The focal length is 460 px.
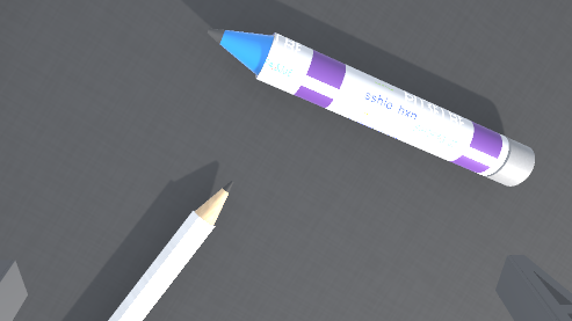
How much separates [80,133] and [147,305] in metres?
0.062

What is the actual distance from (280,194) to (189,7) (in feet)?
0.235

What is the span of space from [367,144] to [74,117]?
103 mm

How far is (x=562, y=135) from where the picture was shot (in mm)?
188

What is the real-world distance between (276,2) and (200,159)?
6.1cm

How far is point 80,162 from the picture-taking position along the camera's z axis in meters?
0.150

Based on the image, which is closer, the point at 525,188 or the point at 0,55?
the point at 0,55

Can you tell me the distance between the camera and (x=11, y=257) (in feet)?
0.484

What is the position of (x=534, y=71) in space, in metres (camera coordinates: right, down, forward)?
(0.096, -0.034, 0.183)

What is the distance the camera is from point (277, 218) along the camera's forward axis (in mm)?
166

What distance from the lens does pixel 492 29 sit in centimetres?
17.8

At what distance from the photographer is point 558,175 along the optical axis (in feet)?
0.621

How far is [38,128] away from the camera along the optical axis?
14.6cm

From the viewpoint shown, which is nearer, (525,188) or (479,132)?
(479,132)

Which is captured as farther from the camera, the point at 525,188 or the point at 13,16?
the point at 525,188

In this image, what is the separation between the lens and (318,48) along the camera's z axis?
16.4 cm

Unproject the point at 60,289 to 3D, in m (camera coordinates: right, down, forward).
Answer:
(-0.078, 0.044, 0.152)
